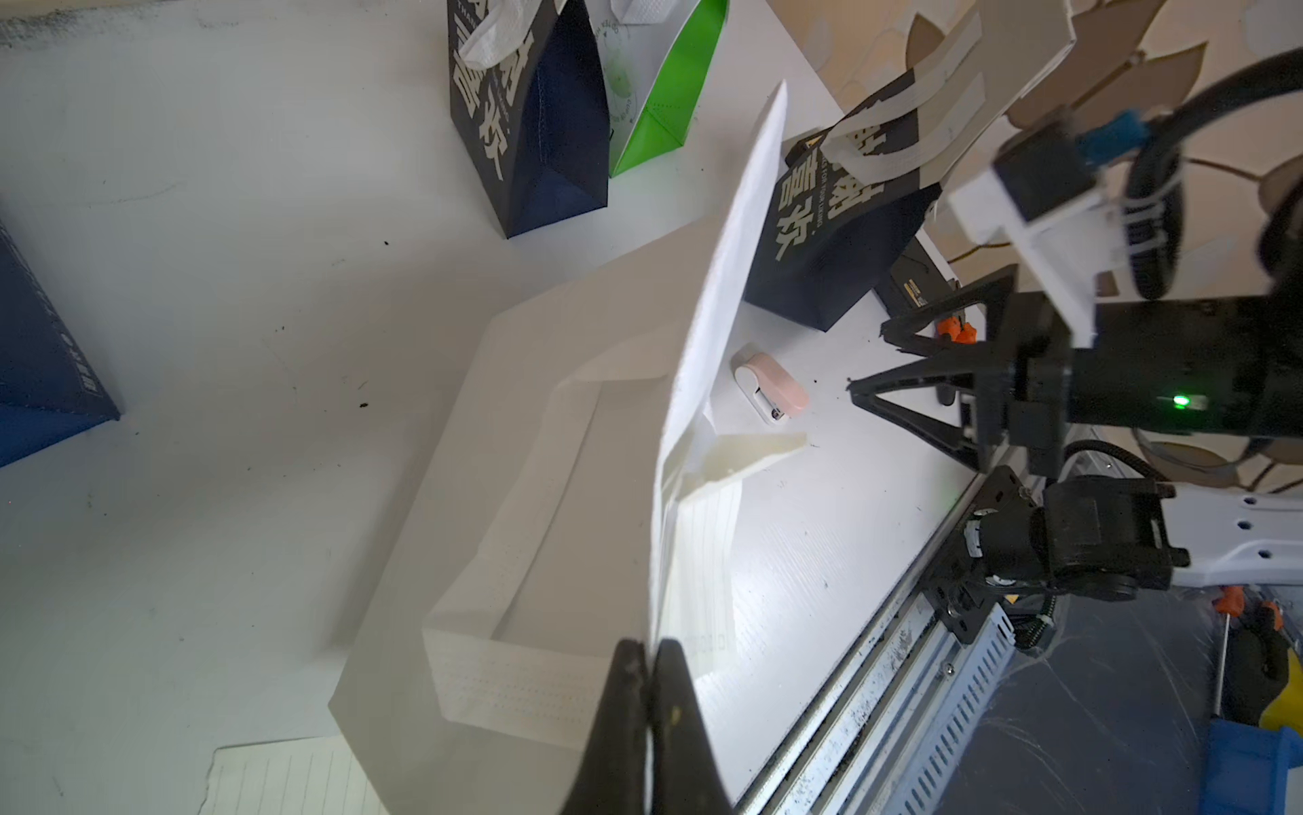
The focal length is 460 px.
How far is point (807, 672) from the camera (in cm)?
37.0
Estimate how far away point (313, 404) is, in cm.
30.2
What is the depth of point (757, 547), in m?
0.385
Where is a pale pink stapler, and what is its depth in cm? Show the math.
Position in the image: (776, 394)
Edge pixels: (748, 359), (793, 415)
Apparent span = sqrt((793 - 748)^2 + (415 - 359)^2) = 72 px
Actual span: about 6.3 cm
Distance from the camera = focal length * actual span / apparent span = 460 * 6.3 / 72 = 40.2 cm
